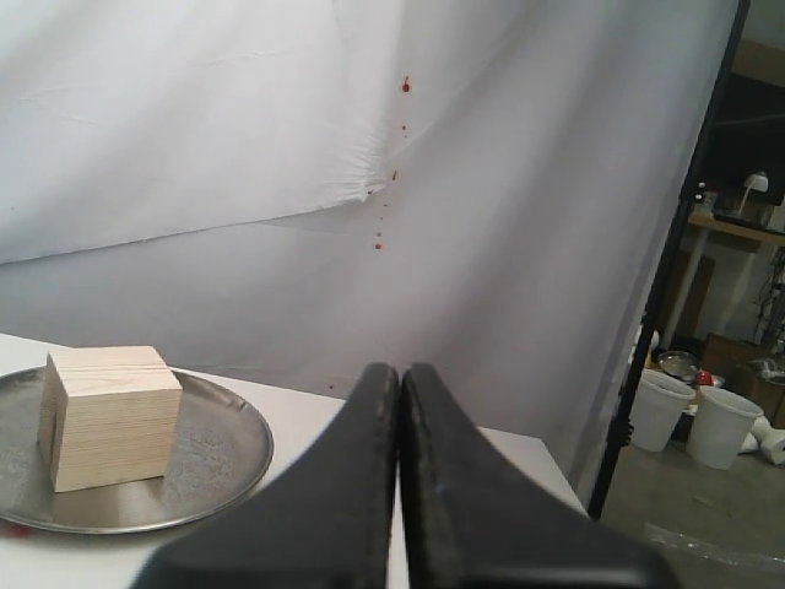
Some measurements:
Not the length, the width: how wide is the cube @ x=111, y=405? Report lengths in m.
Looks like 0.106 meters.
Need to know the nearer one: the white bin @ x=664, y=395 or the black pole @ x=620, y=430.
the black pole
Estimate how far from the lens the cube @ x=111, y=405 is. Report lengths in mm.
Roughly 451 millimeters.
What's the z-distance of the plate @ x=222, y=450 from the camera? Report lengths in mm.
It's about 554 millimeters away.
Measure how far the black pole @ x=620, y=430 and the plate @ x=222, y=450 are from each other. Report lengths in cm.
It's about 74.4 centimeters.
